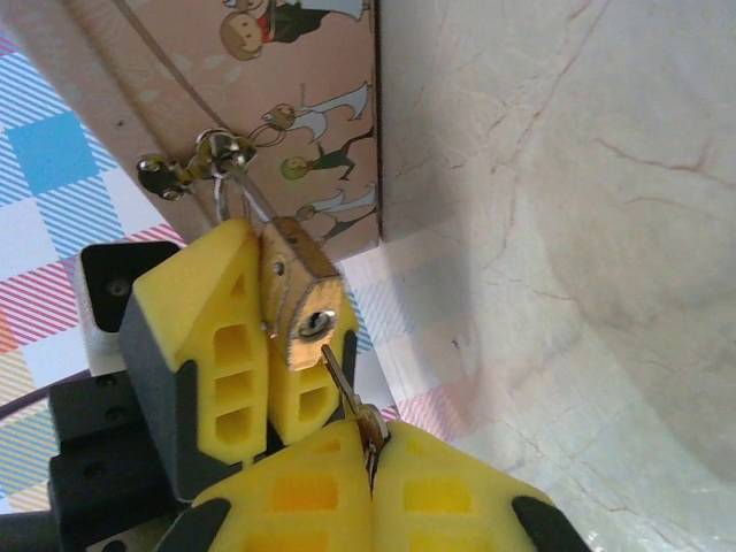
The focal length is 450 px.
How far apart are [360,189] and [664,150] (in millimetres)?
142

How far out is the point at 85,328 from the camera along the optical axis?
17.8cm

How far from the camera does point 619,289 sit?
73 millimetres

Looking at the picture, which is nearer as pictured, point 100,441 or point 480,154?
point 480,154

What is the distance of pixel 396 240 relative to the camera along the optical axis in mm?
221

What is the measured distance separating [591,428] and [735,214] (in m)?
0.065

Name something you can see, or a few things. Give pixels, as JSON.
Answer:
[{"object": "key", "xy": [339, 382]}]

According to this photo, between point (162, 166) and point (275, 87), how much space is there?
41 mm

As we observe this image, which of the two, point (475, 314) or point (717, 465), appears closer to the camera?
point (717, 465)

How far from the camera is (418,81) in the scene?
0.121 meters

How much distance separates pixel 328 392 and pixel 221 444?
34 millimetres

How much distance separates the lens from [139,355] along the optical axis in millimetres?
125

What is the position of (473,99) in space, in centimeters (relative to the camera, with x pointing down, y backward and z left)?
(-3.8, -9.6, -2.4)

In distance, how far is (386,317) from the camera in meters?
0.346

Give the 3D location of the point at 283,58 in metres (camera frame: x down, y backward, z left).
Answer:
(-0.060, -0.123, 0.022)

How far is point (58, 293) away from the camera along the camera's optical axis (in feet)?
1.901

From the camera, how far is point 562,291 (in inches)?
3.56

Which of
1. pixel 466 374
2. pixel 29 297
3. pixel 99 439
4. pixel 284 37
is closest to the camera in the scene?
pixel 284 37
